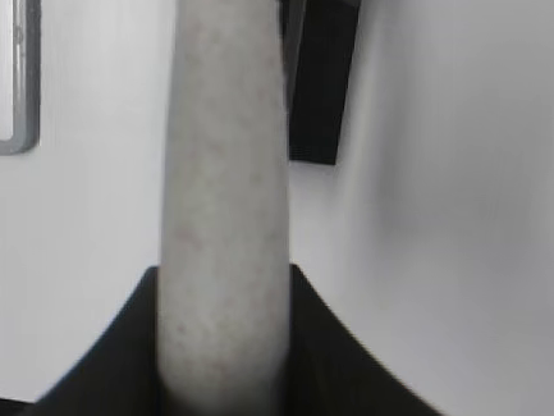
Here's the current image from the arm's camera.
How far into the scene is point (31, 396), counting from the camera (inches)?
14.3in.
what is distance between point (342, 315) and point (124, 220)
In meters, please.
0.129m.
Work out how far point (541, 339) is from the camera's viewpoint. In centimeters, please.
35.2cm.
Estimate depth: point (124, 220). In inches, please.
13.2in.
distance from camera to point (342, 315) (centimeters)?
34.9cm.
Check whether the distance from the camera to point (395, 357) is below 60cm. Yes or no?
Yes.
